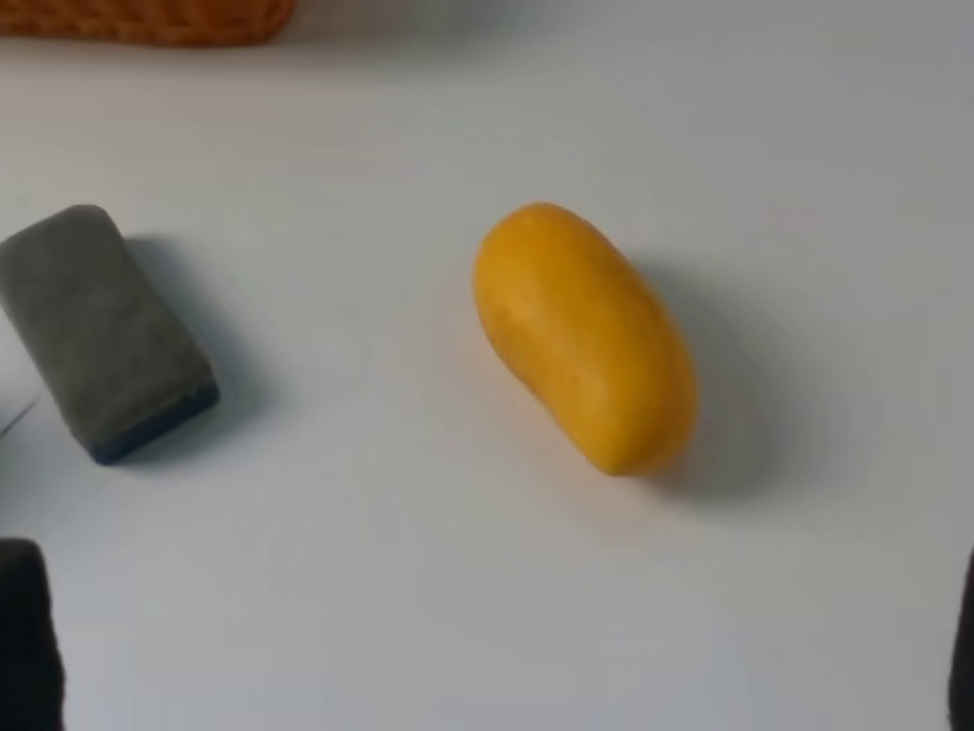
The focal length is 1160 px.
**Question:** 100 millimeters wide hole, the mango at [584, 335] pass or not
(yes/no)
**Answer:** yes

**Question:** Check the length of the mango at [584, 335]. Tell me briefly.
**Answer:** 106 millimeters, roughly.

**Question:** Depth reading at the eraser block at [100, 328]? Tell me briefly.
**Answer:** Depth: 444 millimeters.

